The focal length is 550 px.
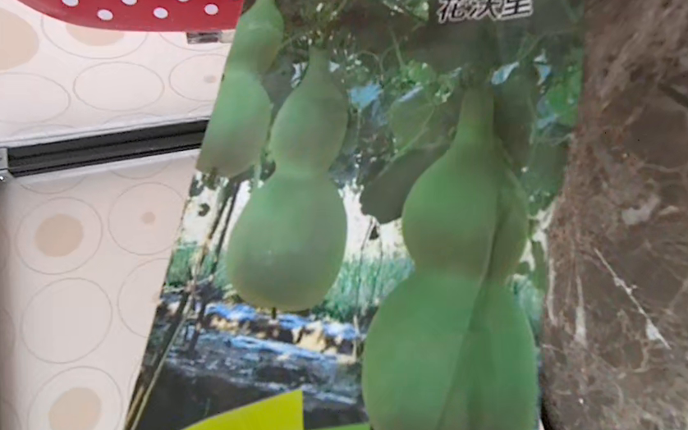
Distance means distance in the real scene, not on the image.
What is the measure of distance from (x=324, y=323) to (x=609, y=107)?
0.311 feet

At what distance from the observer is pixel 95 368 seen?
762 mm

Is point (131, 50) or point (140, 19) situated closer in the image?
point (140, 19)

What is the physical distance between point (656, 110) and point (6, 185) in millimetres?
879

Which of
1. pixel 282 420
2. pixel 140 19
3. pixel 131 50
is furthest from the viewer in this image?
pixel 131 50

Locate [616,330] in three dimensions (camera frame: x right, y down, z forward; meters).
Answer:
(0.084, 0.033, 0.160)

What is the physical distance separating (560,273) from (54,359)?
73.7cm

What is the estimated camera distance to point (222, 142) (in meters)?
0.178

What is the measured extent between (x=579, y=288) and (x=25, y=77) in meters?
0.721

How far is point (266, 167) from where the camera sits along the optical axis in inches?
6.46

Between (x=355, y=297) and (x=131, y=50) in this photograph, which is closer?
(x=355, y=297)

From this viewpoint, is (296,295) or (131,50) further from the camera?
(131,50)

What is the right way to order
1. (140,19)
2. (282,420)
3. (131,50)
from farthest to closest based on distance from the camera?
(131,50), (140,19), (282,420)

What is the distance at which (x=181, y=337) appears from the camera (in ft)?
0.530

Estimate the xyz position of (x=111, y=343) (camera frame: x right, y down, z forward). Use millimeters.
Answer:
(-296, 155, 775)

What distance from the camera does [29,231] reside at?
0.812 m

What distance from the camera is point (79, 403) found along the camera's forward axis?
74.6 centimetres

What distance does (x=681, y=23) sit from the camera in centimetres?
11.7

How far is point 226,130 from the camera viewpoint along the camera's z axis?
17.8 cm

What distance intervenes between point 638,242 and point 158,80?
2.384 feet

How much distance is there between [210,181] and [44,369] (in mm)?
693

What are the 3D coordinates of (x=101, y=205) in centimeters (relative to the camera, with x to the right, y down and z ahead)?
(-33.6, -1.4, 83.7)

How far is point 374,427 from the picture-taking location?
12.1 centimetres
